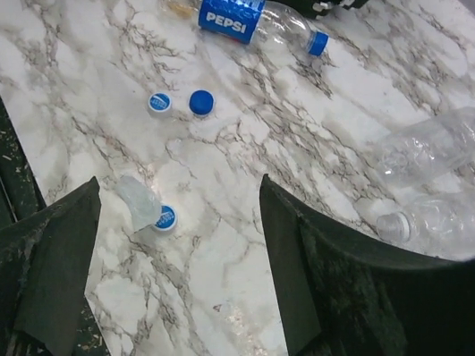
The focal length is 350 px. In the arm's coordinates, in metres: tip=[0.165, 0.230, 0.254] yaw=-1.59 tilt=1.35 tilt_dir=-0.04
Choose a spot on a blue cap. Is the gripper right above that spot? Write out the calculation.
Blue cap: pixel (200, 100)
Going straight down, the gripper lands at: (167, 269)
Offset right in the image ≈ 0.036 m
Offset up in the image ≈ 0.197 m
Image right, in the arm's axes = (cos(yaw), sin(yaw)) = (cos(-1.59), sin(-1.59)) = (-0.019, -1.000)
Image up, in the arm's axes = (-sin(yaw), cos(yaw)) = (1.000, -0.019)
Move = offset right × image right + offset up × image up = 0.036 × (-0.019, -1.000) + 0.197 × (1.000, -0.019) = (0.196, -0.040) m
Target = tip + move = (0.165, 0.230) + (0.196, -0.040) = (0.361, 0.190) m
Distance to move = √(0.196² + (-0.040)²) = 0.200 m
Lined up (within 0.02 m)? 0.200 ≥ 0.02, so no
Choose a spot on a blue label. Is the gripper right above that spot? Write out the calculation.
Blue label: pixel (230, 12)
Going straight down, the gripper lands at: (167, 269)
Offset right in the image ≈ 0.072 m
Offset up in the image ≈ 0.307 m
Image right, in the arm's axes = (cos(yaw), sin(yaw)) = (cos(-1.59), sin(-1.59)) = (-0.019, -1.000)
Image up, in the arm's axes = (-sin(yaw), cos(yaw)) = (1.000, -0.019)
Move = offset right × image right + offset up × image up = 0.072 × (-0.019, -1.000) + 0.307 × (1.000, -0.019) = (0.306, -0.078) m
Target = tip + move = (0.165, 0.230) + (0.306, -0.078) = (0.471, 0.152) m
Distance to move = √(0.306² + (-0.078)²) = 0.316 m
Lined up (within 0.02 m)? 0.316 ≥ 0.02, so no
